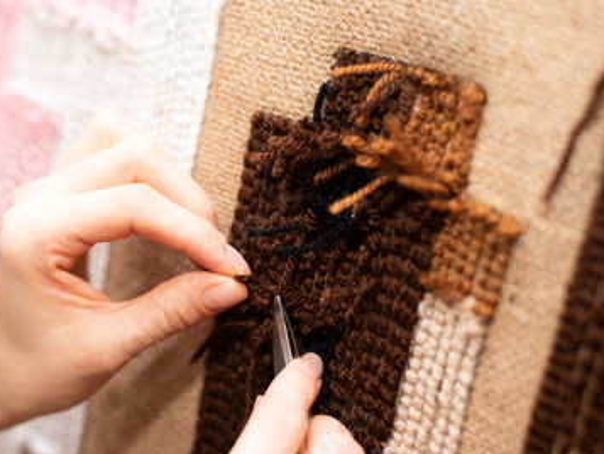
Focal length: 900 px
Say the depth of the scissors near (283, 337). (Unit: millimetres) 337 mm, roughly.
